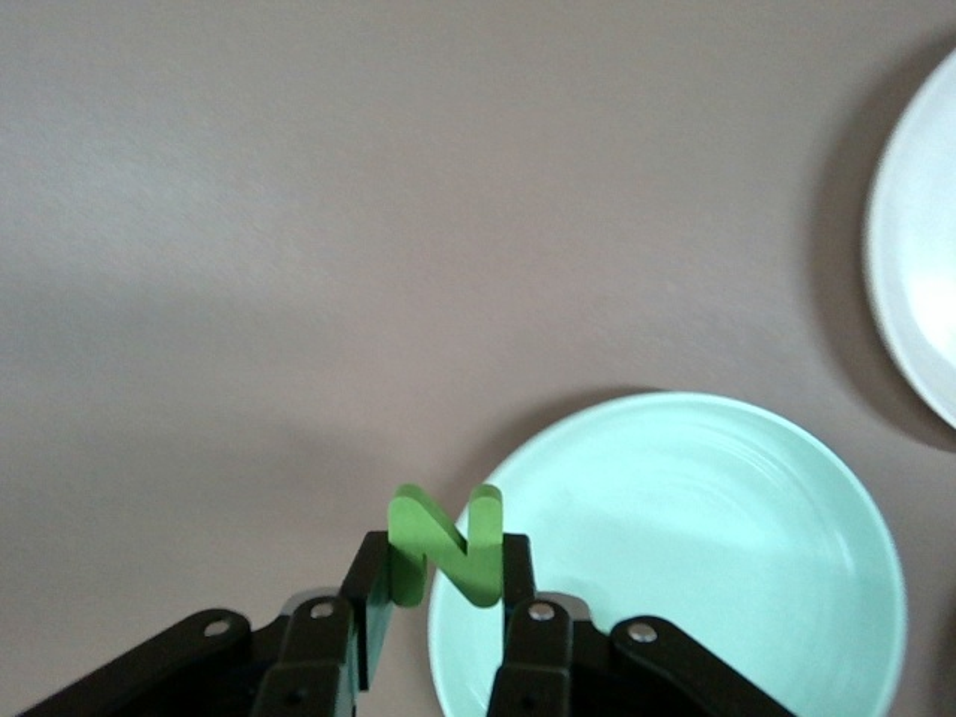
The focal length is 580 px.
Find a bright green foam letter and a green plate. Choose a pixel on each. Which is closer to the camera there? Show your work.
Bright green foam letter: pixel (423, 534), depth ≈ 14.6 cm
Green plate: pixel (689, 508), depth ≈ 25.4 cm
Compare the depths: 14.6 < 25.4
Closer to the camera: bright green foam letter
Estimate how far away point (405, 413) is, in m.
0.252
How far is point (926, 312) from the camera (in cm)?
25.2
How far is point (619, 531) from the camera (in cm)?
25.4
